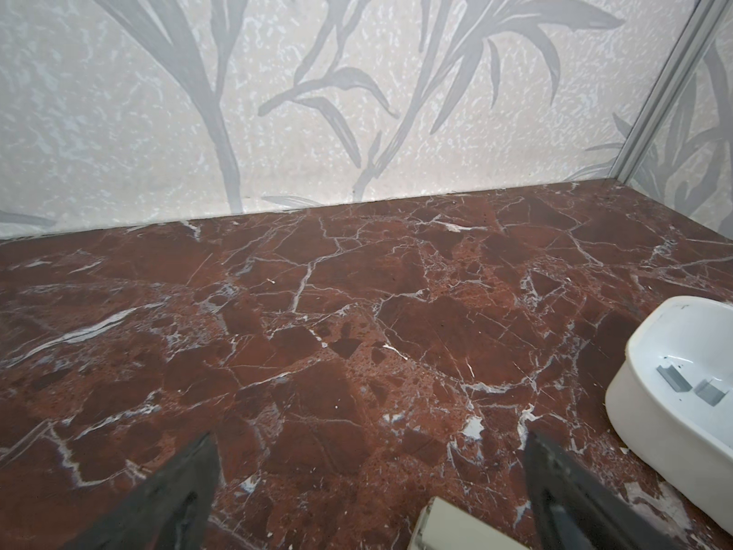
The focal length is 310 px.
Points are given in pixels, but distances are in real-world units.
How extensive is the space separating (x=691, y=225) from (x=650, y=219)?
0.065 meters

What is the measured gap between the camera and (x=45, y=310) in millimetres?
322

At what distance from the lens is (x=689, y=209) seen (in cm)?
59.0

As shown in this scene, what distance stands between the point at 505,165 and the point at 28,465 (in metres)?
0.723

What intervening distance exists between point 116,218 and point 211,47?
272mm

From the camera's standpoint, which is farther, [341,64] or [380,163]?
[380,163]

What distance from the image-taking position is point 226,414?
25.2 centimetres

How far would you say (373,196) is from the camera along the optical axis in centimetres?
56.5

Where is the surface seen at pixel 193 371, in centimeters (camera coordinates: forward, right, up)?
(27.8, -15.4, -8.0)

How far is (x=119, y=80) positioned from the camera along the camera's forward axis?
379 millimetres

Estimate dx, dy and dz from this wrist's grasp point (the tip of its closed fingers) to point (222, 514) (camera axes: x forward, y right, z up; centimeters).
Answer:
(10.9, -9.5, -9.6)

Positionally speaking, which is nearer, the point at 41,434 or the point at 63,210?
the point at 41,434

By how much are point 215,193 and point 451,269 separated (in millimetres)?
376

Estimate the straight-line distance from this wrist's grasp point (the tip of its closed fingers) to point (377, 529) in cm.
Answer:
14.8

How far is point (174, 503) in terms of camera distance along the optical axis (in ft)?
0.247

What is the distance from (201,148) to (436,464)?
47.1 centimetres

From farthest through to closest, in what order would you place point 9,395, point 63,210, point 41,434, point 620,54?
point 620,54 > point 63,210 > point 9,395 > point 41,434

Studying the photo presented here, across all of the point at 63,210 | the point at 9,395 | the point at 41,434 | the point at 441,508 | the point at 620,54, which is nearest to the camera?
the point at 441,508

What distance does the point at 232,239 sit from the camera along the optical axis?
0.425m

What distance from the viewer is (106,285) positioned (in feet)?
1.156

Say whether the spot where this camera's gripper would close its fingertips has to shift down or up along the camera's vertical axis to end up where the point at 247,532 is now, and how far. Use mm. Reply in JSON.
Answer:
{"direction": "down", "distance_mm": 102}

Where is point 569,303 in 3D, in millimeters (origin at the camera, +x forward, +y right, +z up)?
(363, 242, -31)

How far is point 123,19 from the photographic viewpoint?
13.84 inches

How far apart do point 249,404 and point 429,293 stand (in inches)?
8.59

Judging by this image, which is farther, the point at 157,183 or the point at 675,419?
the point at 157,183

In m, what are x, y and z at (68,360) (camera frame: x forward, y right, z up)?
(0.282, -0.269, -0.072)

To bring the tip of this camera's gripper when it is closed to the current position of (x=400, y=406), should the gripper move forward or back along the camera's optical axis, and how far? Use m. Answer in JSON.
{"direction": "forward", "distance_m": 0.167}
